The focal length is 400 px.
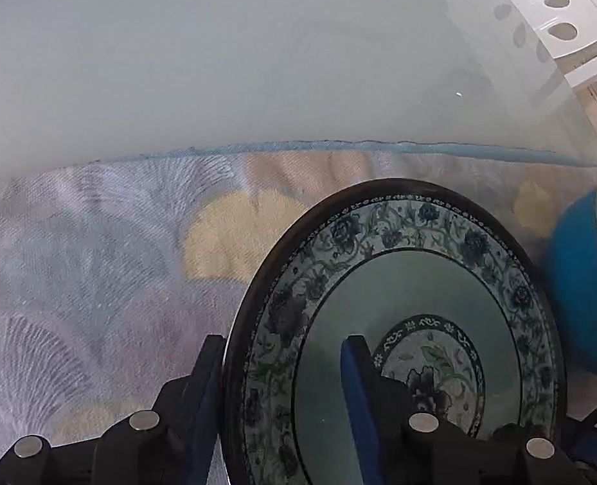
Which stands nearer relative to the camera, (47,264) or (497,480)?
(497,480)

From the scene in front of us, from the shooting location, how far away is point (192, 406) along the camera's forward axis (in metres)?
0.083

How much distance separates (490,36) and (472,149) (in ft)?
0.728

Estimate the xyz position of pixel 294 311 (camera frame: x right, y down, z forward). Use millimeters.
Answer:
(-1, 22, 128)

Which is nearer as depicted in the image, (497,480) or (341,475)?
(497,480)

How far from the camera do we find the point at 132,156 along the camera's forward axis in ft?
0.440

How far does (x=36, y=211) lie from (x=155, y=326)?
0.188ft

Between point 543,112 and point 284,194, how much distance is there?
1.041ft

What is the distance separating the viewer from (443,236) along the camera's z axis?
0.166 metres

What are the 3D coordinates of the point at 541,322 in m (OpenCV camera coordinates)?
(0.124, 0.040, 0.171)

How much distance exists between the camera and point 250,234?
14.0 centimetres

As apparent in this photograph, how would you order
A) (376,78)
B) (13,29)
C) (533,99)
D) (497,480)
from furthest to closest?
1. (533,99)
2. (376,78)
3. (13,29)
4. (497,480)

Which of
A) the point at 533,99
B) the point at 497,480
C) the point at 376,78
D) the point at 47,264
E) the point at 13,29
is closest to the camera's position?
the point at 497,480

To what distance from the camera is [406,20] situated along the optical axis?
26.6 centimetres

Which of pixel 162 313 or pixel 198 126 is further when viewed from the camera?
pixel 198 126

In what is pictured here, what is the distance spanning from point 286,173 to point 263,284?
0.055m

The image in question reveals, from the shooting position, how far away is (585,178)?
0.926 ft

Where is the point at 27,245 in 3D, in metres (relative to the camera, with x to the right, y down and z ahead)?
(-0.088, 0.001, 0.106)

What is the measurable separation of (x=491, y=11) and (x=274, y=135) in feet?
1.359

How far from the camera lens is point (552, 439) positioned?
14.8 cm

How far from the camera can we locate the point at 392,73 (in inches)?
8.73

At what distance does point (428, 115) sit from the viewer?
21.8cm

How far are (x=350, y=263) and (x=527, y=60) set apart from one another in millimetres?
396
